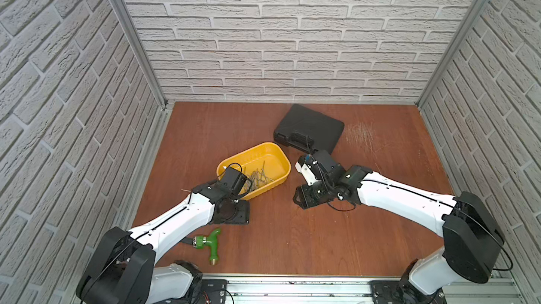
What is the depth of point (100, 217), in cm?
84.5
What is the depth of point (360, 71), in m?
1.146
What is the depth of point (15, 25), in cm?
55.3
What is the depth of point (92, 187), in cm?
80.7
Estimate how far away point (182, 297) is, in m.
0.630
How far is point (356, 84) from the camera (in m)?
1.198
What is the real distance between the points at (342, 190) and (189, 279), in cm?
41.3
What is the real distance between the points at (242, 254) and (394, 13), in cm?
95.0
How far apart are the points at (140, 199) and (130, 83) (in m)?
0.429
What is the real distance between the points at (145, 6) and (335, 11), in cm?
65.4
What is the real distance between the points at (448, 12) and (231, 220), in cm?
99.8
